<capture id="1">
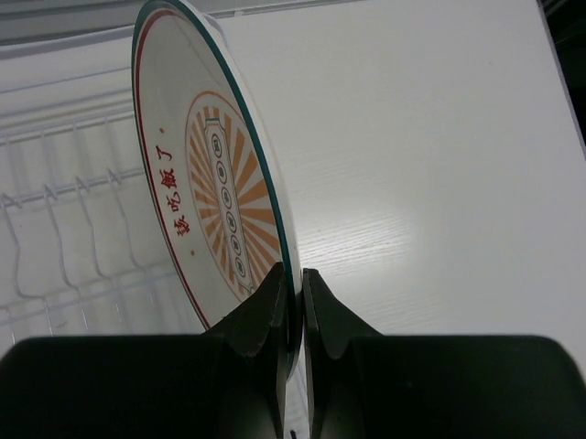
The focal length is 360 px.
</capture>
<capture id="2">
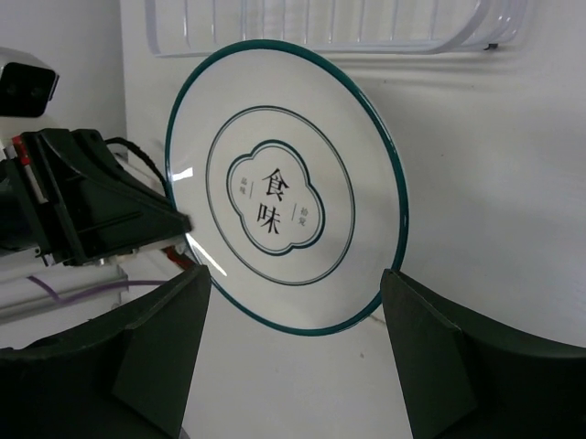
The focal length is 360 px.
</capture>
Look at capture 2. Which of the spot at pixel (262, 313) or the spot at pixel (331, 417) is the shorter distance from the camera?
The spot at pixel (262, 313).
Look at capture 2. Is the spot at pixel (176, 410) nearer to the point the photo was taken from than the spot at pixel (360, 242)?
Yes.
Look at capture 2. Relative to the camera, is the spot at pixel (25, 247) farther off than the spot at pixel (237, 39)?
No.
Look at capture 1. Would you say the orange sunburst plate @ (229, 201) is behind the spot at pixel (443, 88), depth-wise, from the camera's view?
No.
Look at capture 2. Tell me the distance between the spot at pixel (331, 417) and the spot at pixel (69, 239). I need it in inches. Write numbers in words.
Thirteen inches.
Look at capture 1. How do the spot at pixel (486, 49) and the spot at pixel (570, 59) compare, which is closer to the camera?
The spot at pixel (486, 49).
